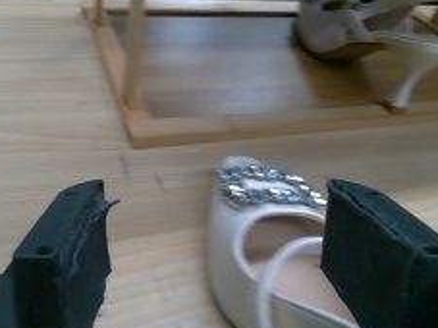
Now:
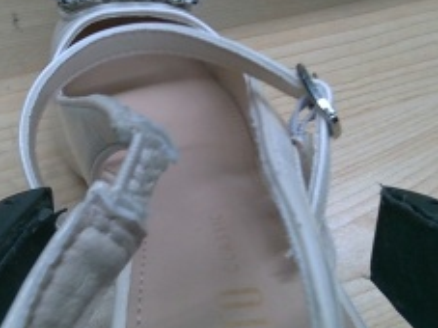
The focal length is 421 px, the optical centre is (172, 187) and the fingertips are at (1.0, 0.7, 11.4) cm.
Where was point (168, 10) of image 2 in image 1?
[309, 212]
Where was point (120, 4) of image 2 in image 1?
[278, 205]
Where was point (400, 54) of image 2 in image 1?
out of view
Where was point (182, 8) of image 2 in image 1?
[314, 209]
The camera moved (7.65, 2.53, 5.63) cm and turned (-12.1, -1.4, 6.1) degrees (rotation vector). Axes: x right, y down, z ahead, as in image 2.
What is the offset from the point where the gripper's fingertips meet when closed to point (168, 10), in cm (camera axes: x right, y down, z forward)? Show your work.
In image 1: (309, 212)
Lens distortion: small
Corrected for the turn = (309, 212) rotated by (12.1, 1.4, -6.1) degrees = (320, 107)
Disparity in x = 320 - 168 = 152 px
Pixels from centre = 320 - 172 = 148 px
Depth = (focal length × move right - pixels from centre × move ahead) / disparity = (421 × 7.65 - 148 × 5.63) / 152 = (3220.65 - 833.24) / 152 = 2387.41 / 152 = 15.7 cm
Right of the camera = (x - centre x) × depth / focal length = (168 - 172) × 15.7 / 421 = -0.1 cm
Down from the camera = (y - centre y) × depth / focal length = (10 - 187) × 15.7 / 421 = -6.6 cm
From the fingertips = (right, down, depth) - fingertips = (-0.1, -6.6, 15.7) - (1.0, 0.7, 11.4) = (-1.1, -7.3, 4.3) cm
Between the fingers? no
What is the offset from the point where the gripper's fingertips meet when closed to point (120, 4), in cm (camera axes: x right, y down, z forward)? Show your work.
In image 1: (278, 205)
Lens distortion: small
Corrected for the turn = (278, 205) rotated by (12.1, 1.4, -6.1) degrees = (287, 103)
Disparity in x = 287 - 120 = 167 px
Pixels from centre = 287 - 172 = 115 px
Depth = (focal length × move right - pixels from centre × move ahead) / disparity = (421 × 7.65 - 115 × 5.63) / 167 = (3220.65 - 647.45) / 167 = 2573.2 / 167 = 15.4 cm
Right of the camera = (x - centre x) × depth / focal length = (120 - 172) × 15.4 / 421 = -1.9 cm
Down from the camera = (y - centre y) × depth / focal length = (4 - 187) × 15.4 / 421 = -6.7 cm
From the fingertips = (right, down, depth) - fingertips = (-1.9, -6.7, 15.4) - (1.0, 0.7, 11.4) = (-2.9, -7.4, 4.0) cm
Between the fingers? no
